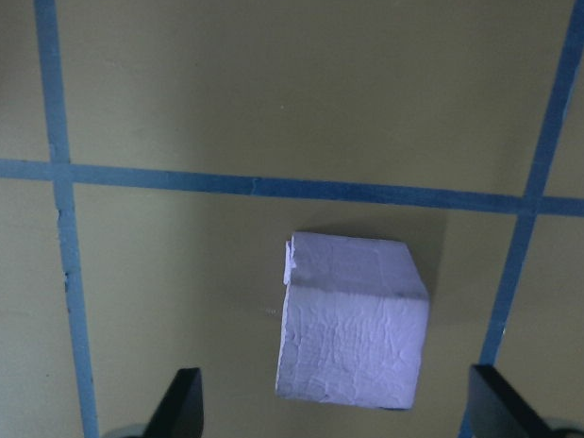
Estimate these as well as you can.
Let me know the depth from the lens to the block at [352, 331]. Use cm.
The depth is 17.8cm.

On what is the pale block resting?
A tan surface

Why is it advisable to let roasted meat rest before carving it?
Resting helps the meat retain its juices when it is carved.

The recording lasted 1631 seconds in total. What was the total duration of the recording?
1631 seconds

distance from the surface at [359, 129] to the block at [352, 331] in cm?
Roughly 9.6cm.

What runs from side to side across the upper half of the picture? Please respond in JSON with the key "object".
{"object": "blue line"}

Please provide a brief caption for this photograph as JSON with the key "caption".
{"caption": "A pale lavender block on a tan surface marked with a blue grid"}

